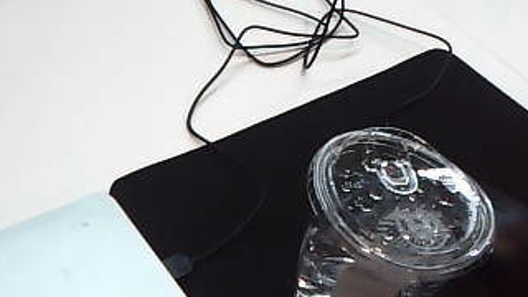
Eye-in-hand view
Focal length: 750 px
(1) Is the breadth of the lid at x=401, y=205 smaller than 2.4 in? True or false?
Solution: False
